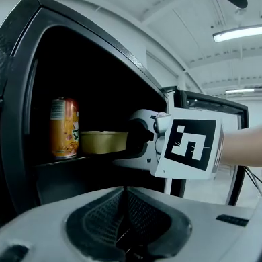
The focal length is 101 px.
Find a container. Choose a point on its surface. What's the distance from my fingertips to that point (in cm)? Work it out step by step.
Where the fingertips would meet: at (131, 184), depth: about 11.0 cm
Container: at (102, 142), depth: about 19.9 cm
Ahead = object depth - fingertip depth = 19.9 - 11.0 = 8.9 cm
Right of the fingertips: about -5.2 cm
Down from the fingertips: about -4.5 cm
Distance = sqrt(ahead^2 + right^2 + down^2) = sqrt(8.9^2 + (-5.2)^2 + (-4.5)^2) = 11.2 cm
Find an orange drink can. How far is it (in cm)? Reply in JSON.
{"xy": [64, 127], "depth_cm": 16.2}
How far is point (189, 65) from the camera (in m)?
2.196
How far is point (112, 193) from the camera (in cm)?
9.5
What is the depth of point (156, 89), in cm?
21.6
